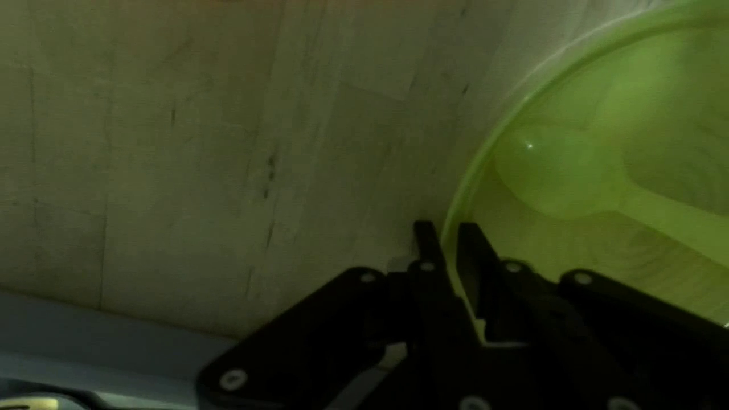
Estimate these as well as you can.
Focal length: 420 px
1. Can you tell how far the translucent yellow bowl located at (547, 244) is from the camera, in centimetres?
Approximately 18.2 centimetres
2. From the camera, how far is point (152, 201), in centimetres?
Approximately 15.6 centimetres
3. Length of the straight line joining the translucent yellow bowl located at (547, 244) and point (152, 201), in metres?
Approximately 0.162 metres
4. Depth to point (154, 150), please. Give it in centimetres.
Approximately 14.7 centimetres
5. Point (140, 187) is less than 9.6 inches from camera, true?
Yes
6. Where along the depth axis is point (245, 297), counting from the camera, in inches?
Approximately 7.2 inches
